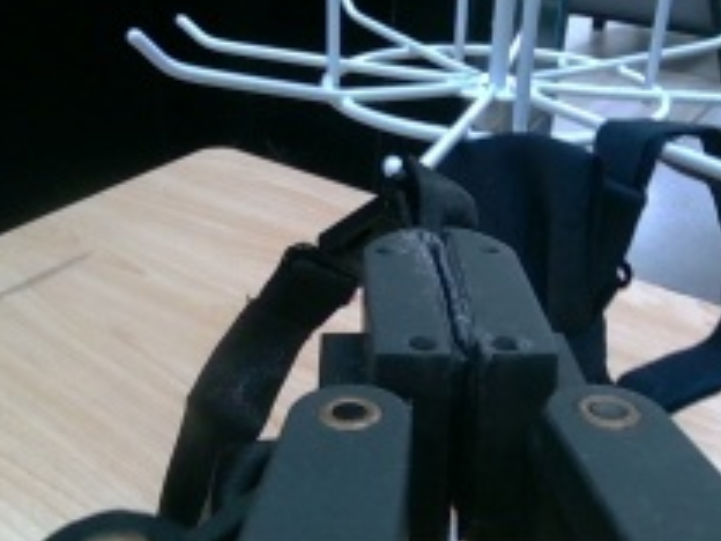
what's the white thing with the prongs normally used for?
hanging things up
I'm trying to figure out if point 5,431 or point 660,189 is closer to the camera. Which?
Point 5,431.
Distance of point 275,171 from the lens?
Approx. 661mm.
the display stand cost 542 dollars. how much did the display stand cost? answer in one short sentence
it cost 542 dollars.
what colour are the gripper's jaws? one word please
black
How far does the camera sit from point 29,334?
Approx. 457mm.
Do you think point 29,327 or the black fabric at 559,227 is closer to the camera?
The black fabric at 559,227.
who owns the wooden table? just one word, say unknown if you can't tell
unknown
